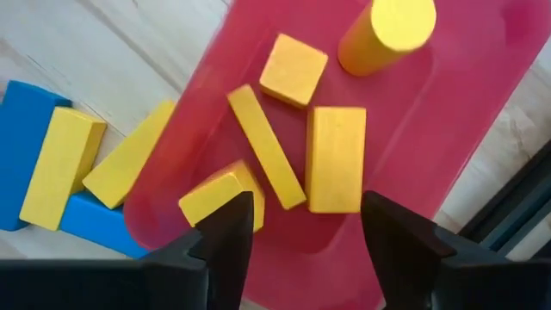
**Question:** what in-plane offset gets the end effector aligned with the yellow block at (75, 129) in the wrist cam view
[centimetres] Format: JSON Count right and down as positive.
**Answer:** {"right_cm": -13.5, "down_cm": -1.2}

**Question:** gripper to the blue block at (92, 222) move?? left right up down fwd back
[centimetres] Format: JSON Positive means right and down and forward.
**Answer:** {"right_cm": -12.9, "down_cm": 4.5, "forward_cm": 5.4}

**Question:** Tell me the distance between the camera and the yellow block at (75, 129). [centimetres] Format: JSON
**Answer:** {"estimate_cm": 17.0}

